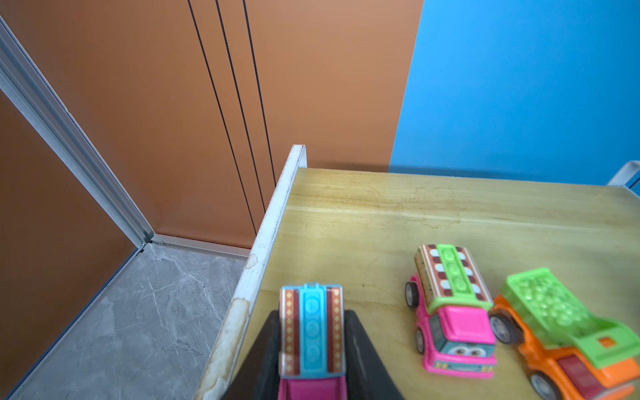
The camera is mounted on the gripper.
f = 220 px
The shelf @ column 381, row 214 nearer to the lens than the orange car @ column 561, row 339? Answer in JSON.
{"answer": false}
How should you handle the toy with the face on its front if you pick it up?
Grip it gently by its sides and lift it straight up.
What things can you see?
Toy vehicles, a wooden surface, your gripper, orange-brown panels, a blue panel and a grey floor.
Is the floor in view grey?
Yes, it's grey.
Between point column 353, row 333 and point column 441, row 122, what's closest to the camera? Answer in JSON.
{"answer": "point column 353, row 333"}
